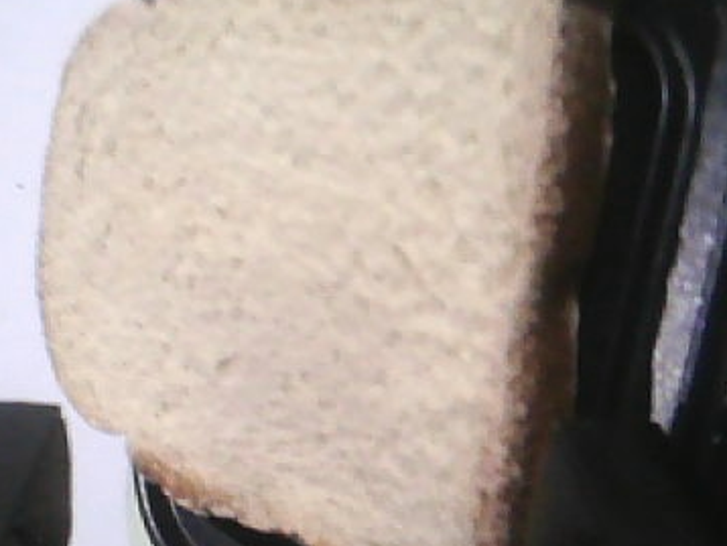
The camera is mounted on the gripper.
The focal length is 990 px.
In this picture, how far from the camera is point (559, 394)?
Depth: 5.7 in.
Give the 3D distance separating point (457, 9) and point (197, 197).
Best guess: 2.7 in.
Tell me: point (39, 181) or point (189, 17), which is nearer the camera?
Going with point (189, 17).
